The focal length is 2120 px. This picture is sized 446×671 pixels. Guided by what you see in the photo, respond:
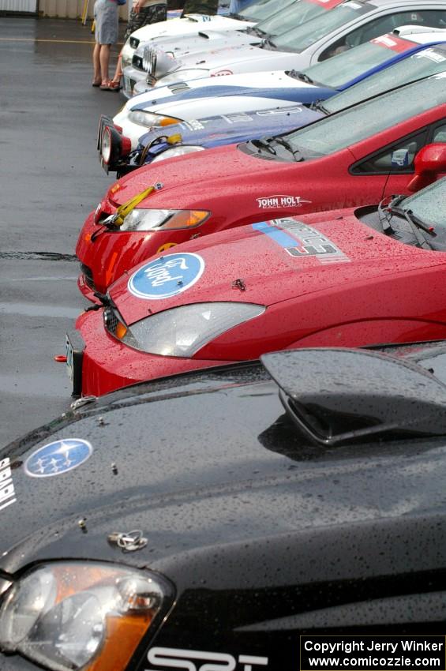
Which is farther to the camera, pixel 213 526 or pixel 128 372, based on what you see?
pixel 128 372

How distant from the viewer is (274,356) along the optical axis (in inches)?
209

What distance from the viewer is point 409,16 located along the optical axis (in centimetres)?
2131

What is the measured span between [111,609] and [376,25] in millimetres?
17309

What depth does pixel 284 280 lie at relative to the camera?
845 cm

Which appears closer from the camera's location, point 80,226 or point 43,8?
point 80,226

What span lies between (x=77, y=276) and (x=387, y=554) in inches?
428

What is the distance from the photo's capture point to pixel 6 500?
201 inches

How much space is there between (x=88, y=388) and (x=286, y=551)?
4725mm

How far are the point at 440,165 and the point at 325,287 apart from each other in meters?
2.40

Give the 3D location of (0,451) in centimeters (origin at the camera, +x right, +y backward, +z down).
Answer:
(-65, -618, 34)

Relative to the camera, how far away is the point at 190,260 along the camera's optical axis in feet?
30.5

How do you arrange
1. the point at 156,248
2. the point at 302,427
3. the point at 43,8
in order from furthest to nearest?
the point at 43,8 > the point at 156,248 > the point at 302,427

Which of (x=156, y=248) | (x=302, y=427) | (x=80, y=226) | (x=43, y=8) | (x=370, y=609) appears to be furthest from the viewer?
(x=43, y=8)

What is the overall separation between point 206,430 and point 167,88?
14.2 meters

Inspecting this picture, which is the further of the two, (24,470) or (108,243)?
(108,243)

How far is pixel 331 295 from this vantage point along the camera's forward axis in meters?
8.22

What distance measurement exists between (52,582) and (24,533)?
464 mm

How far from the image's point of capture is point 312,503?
4.32 m

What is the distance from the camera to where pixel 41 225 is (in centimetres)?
1731

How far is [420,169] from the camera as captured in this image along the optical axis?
1067 cm

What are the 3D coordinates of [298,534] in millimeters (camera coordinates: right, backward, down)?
(147, -4121, 387)

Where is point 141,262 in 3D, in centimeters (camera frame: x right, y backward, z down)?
(-43, -1112, -38)
